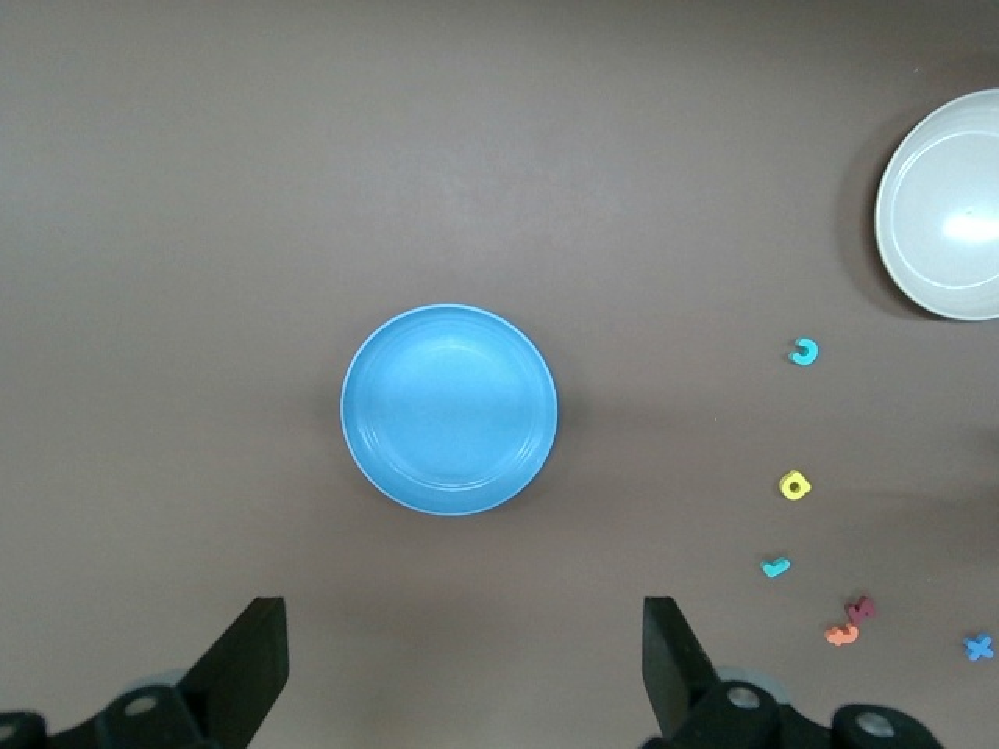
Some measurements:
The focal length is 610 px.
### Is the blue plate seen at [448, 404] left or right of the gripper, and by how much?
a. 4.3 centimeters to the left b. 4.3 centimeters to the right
a. 4.3 centimeters to the left

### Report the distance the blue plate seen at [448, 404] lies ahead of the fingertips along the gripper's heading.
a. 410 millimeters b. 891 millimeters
a. 410 millimeters

